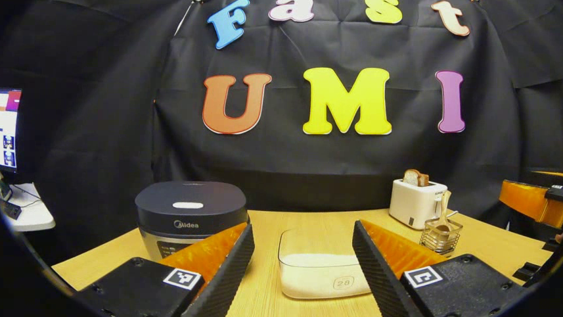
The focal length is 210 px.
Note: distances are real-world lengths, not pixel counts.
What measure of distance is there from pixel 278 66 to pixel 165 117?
57.7 centimetres

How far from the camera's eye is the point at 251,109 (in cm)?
80.4

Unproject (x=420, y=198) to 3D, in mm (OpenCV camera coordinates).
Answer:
(399, 148, 504)

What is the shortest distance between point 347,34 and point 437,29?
0.430 m

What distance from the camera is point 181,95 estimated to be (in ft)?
2.775

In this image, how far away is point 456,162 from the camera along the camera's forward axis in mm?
578

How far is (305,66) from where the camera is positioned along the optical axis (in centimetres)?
73.9

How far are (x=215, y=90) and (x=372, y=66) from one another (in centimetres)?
66.3

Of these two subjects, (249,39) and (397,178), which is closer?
(397,178)

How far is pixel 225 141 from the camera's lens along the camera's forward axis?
0.817 m

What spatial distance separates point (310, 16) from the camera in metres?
0.716

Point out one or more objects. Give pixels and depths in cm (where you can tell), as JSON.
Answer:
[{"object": "clear chopstick holder", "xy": [440, 233]}, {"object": "white tub", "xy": [318, 273], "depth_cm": 24.4}, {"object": "rice cooker", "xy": [190, 217], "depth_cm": 27.8}, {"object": "wooden spoon", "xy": [445, 206], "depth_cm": 37.0}, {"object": "white toaster", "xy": [416, 203], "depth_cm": 51.6}]

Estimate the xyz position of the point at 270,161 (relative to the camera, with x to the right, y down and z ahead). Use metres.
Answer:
(-0.042, 0.013, 0.784)

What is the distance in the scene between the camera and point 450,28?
1.664 ft

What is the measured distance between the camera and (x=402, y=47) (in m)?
0.614

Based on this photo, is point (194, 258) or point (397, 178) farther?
point (397, 178)

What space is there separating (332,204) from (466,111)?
682mm

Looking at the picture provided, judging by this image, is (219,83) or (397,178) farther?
(219,83)
